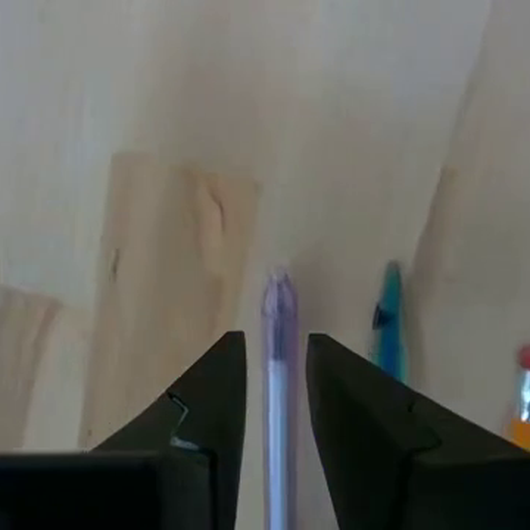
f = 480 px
If a tool must reach the blue-green pen located at 390,318 from the side facing the thin purple pen located at 278,331, is that right or left, from the camera's view?
=> left
Which way, rightward or leftward in the camera's view, must the thin purple pen located at 278,331 be slid to knock into the blue-green pen located at 390,318?
=> rightward
